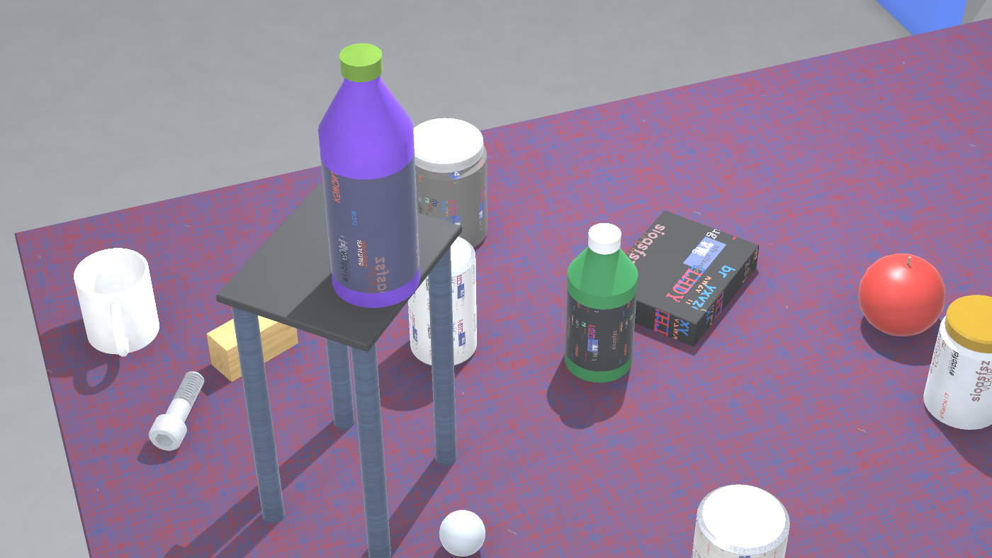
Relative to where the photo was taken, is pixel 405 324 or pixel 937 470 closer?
pixel 937 470

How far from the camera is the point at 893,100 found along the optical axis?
1.918 metres

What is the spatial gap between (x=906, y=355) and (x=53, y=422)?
145.4cm

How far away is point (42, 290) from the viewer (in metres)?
1.662

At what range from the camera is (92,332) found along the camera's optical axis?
1580mm

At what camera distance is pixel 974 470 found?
146.9 cm

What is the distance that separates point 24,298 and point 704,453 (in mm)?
1613

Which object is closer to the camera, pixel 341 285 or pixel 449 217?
pixel 341 285

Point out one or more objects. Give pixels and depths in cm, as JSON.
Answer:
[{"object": "bottle", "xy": [369, 185], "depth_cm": 115.9}, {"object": "jar", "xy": [452, 175], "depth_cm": 163.1}]

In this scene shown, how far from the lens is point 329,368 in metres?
1.465

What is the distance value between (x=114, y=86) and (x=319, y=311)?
213.7 cm

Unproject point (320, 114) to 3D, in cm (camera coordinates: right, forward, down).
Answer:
(-34.5, 315.7, -32.4)

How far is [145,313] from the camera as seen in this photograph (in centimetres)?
157.8

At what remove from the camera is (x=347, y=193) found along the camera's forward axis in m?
1.167

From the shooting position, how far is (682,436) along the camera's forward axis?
150.2 cm

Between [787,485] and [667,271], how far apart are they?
27.9cm

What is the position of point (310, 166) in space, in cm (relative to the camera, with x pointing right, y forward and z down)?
(-34.9, 302.7, -21.2)

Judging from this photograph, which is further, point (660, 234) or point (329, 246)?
point (660, 234)
